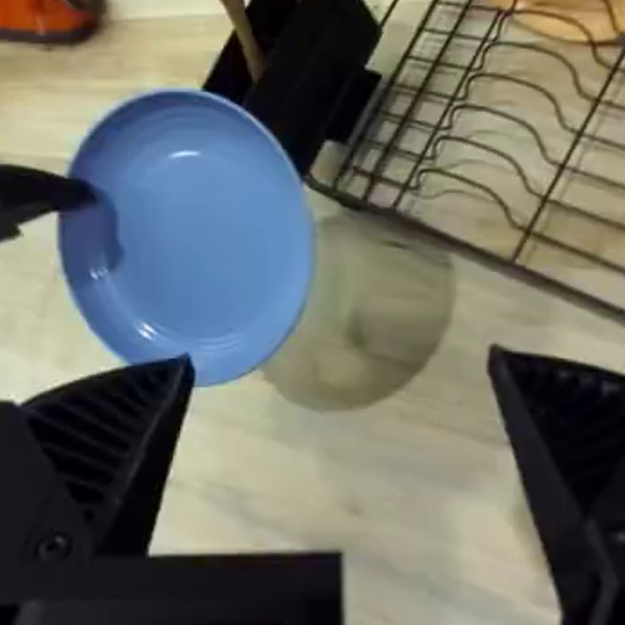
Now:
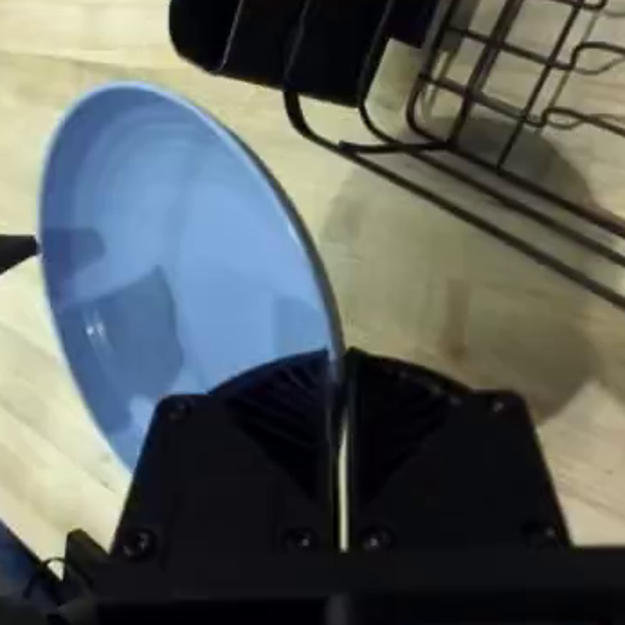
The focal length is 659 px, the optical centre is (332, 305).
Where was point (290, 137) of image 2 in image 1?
hidden
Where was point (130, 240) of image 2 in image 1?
[187, 179]
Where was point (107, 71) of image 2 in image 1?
hidden
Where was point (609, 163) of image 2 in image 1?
[455, 215]
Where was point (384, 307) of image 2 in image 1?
[307, 315]
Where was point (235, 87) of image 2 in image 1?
hidden
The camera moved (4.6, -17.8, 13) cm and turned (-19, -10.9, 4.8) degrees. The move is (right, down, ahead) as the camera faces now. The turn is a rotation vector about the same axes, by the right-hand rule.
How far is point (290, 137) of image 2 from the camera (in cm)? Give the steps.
Same point in image 1: hidden, so can't triangulate
Depth by eye ≈ 43.6 cm
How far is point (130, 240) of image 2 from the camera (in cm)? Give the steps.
Same point in image 1: (187, 179)
Lens distortion: small
Corrected for the turn = (187, 179) rotated by (19, 10.9, -4.8) degrees = (285, -57)
Disparity in y = -57 - 240 = -297 px
Pixels from centre = -57 - 305 = -362 px
Depth = (focal length · move down - pixels from centre · move ahead) / disparity = (659 · (-17.8) - (-362) · 13) / (-297) = (-11730.2 - (-4706)) / (-297) = -7024.2 / (-297) = 23.7 cm
